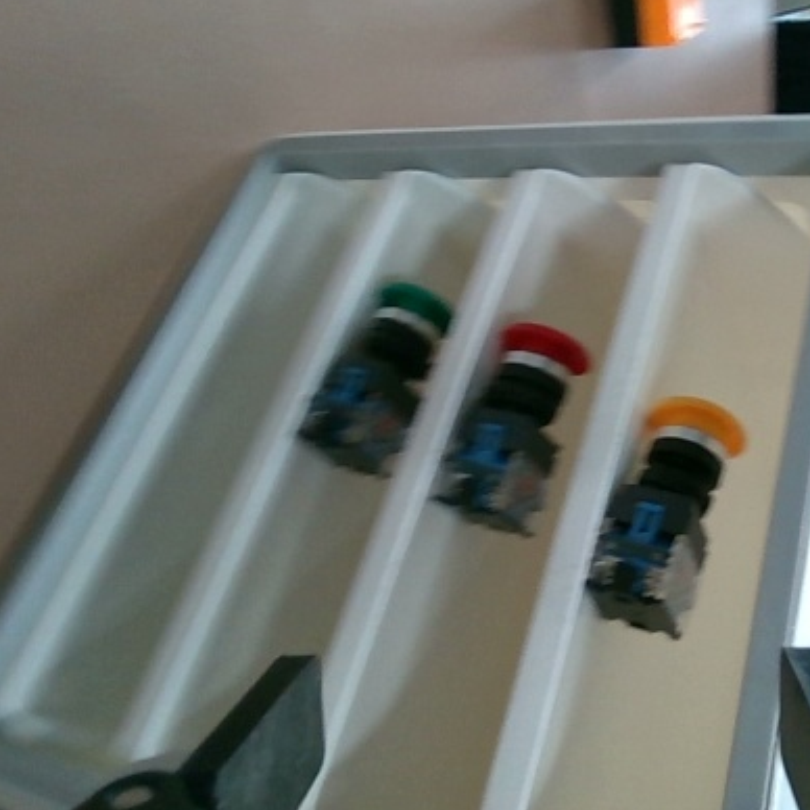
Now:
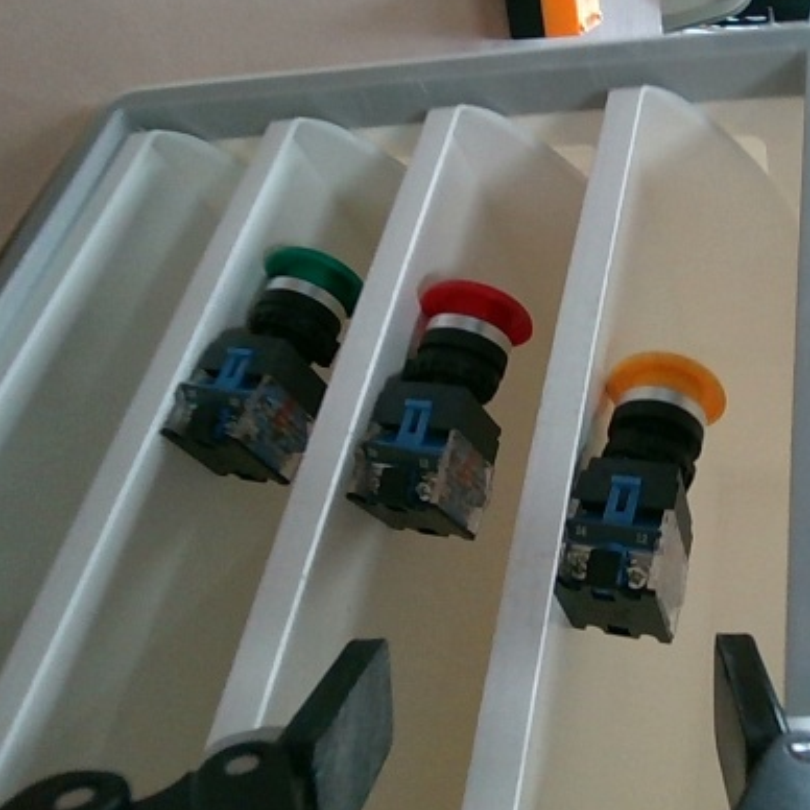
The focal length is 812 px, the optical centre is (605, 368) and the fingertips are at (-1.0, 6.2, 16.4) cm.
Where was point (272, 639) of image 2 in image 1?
[365, 609]
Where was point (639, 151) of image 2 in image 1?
[688, 220]
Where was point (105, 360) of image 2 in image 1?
[250, 362]
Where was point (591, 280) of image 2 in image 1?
[633, 340]
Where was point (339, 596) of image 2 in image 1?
[423, 574]
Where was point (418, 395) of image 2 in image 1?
[491, 420]
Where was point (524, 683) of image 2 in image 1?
[549, 664]
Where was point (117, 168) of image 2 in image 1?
[266, 204]
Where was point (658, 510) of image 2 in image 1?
[672, 534]
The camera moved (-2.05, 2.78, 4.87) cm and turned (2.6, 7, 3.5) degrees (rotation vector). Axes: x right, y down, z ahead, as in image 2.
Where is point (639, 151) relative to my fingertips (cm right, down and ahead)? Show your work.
Match in image 1: (688, 220)
Lens distortion: small
Without the rotation = (688, 220) rotated by (-2.6, -7, -3.5) degrees = (580, 257)
Parallax in y = 257 - 151 = 106 px
Pixels from centre = 257 - 368 = -111 px
Depth = (focal length * move down - pixels from centre * move ahead) / parallax = (812 * 2.78 - (-111) * 4.87) / 106 = (2257.36 - (-540.57)) / 106 = 2797.93 / 106 = 26.4 cm
Right of the camera = (x - centre x) * depth / focal length = (639 - 605) * 26.4 / 812 = 1.1 cm
Down from the camera = (y - centre y) * depth / focal length = (151 - 368) * 26.4 / 812 = -7.1 cm
Offset = (right, down, depth) - fingertips = (1.1, -7.1, 26.4) - (-1.0, 6.2, 16.4) = (2.1, -13.3, 10.0) cm
If I closed now, would that point be between the fingertips? no
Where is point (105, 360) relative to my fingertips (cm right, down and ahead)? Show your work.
Match in image 1: (250, 362)
Lens distortion: small
Without the rotation = (250, 362) rotated by (-2.6, -7, -3.5) degrees = (125, 426)
Parallax in y = 426 - 360 = 66 px
Pixels from centre = 426 - 368 = 58 px
Depth = (focal length * move down - pixels from centre * move ahead) / parallax = (812 * 2.78 - 58 * 4.87) / 66 = (2257.36 - 282.46) / 66 = 1974.9 / 66 = 29.9 cm
Right of the camera ≈ -18.6 cm
Down from the camera ≈ -0.3 cm
Offset = (right, down, depth) - fingertips = (-18.6, -0.3, 29.9) - (-1.0, 6.2, 16.4) = (-17.6, -6.5, 13.5) cm
If I closed now, would that point be between the fingertips? no
